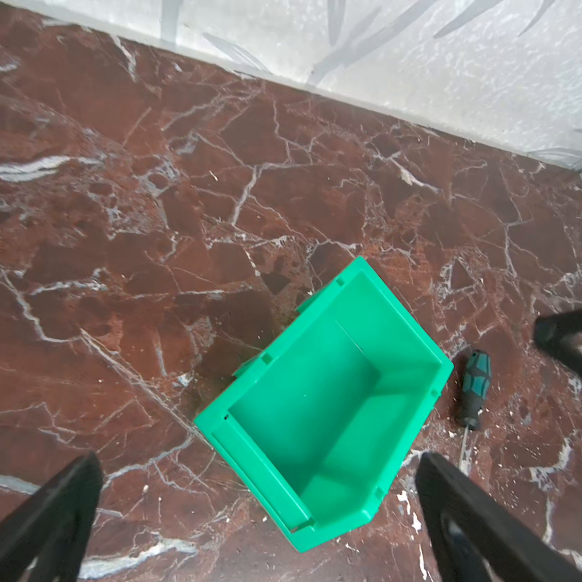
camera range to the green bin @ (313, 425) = 30.3 cm
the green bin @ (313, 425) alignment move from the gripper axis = 5.3 cm right, 15.4 cm down
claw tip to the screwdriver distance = 35.4 cm
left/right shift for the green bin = 5.3 cm right
